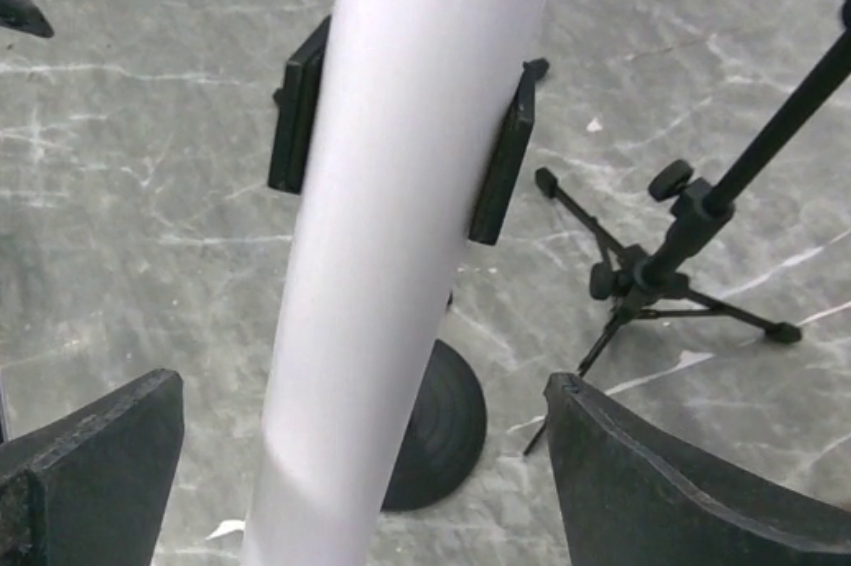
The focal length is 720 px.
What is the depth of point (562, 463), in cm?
13.5
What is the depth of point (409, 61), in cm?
11.2
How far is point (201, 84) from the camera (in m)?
0.528
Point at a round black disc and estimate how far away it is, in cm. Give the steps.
Location: (445, 436)
Edges: (421, 509), (469, 365)
Size in the image = √((469 - 421)² + (509 - 365)²) = 152 px
Physical size ≈ 8.9 cm
Distance from the camera = focal length × physical size / size in the image = 720 × 8.9 / 152 = 42.2 cm
